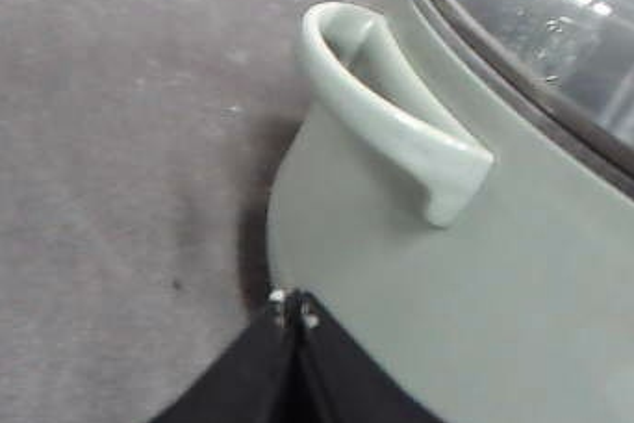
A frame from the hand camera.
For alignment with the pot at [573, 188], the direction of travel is right.
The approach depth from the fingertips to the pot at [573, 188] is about 6.5 cm.
